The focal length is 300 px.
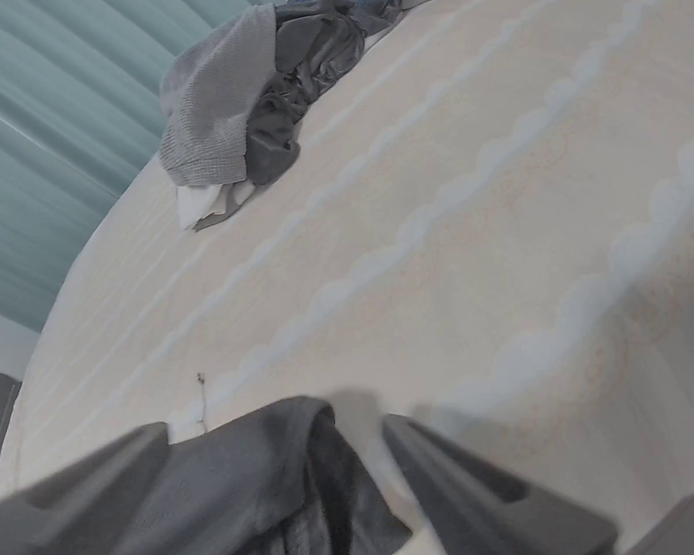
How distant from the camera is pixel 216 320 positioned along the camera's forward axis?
20.1cm

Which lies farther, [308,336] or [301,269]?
[301,269]

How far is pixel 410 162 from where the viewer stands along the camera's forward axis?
17.3 centimetres

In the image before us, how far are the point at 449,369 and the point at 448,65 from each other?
0.213 metres

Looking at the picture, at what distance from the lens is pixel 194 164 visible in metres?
0.214

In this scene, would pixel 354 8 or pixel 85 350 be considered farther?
pixel 85 350

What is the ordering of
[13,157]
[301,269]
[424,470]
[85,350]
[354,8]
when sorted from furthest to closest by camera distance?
[13,157], [85,350], [354,8], [301,269], [424,470]

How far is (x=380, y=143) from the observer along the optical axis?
0.197m

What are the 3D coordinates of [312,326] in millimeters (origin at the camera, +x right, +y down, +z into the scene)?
(-17, 25, 154)

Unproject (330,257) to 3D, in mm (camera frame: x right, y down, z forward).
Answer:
(-9, -11, 172)

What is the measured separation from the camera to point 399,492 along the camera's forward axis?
0.096 meters

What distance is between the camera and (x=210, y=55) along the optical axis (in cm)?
21.3

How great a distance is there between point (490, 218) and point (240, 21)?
28.4 cm

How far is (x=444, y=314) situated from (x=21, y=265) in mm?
2408

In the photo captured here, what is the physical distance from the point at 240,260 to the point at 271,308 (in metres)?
0.065

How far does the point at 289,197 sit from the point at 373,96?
11.4 cm

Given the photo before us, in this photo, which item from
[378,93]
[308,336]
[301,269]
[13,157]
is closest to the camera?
[308,336]

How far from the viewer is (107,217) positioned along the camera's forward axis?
95.5 cm

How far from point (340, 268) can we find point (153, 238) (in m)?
0.366

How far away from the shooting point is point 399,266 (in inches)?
5.71

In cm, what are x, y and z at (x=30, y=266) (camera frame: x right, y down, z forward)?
(-203.4, -6.7, 126.7)

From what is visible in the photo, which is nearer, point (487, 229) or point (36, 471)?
point (487, 229)

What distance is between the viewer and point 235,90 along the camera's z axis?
0.235 m
